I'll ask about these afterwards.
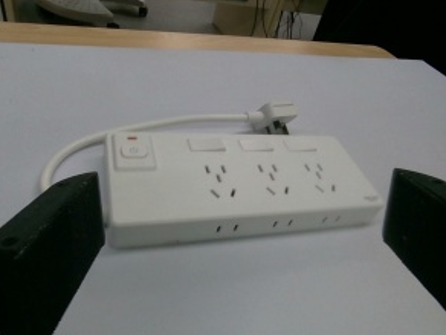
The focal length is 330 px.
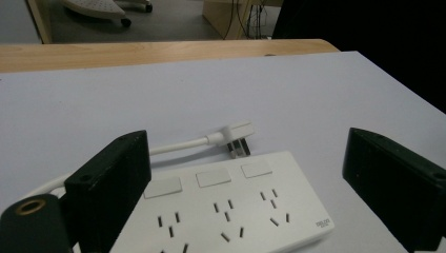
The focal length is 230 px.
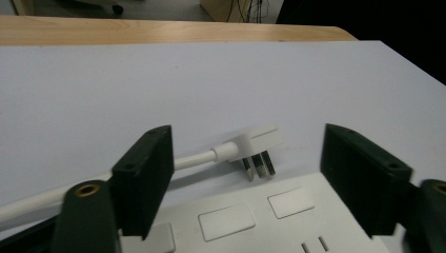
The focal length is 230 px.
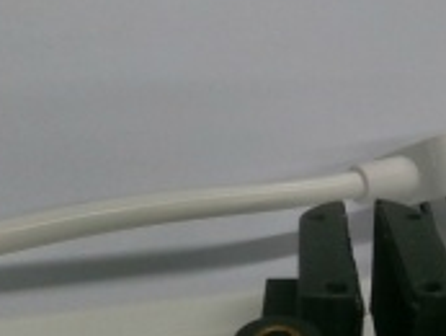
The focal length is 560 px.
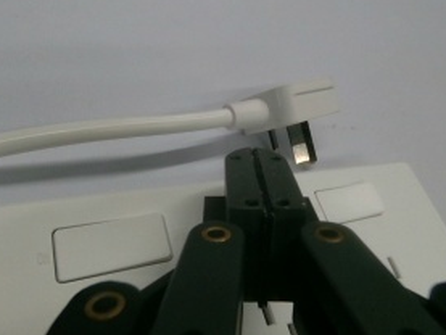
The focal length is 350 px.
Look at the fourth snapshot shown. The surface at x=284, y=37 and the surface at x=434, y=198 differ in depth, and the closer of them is the surface at x=434, y=198.
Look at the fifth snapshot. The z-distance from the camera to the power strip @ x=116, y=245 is 93 mm.
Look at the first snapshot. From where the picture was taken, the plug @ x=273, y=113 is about 313 mm away.
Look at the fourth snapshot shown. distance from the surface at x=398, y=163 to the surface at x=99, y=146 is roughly 83 mm
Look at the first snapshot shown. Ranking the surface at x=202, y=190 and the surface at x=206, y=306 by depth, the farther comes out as the surface at x=202, y=190.
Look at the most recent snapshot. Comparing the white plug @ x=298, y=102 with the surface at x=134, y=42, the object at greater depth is the surface at x=134, y=42.
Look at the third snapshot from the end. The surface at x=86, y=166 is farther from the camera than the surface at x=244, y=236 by 29 mm.
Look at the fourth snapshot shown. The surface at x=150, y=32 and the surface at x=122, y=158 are 57 mm apart.
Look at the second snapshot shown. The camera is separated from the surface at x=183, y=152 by 243 mm.
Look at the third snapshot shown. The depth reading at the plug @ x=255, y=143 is 154 mm.
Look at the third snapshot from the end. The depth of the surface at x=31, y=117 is 161 mm.
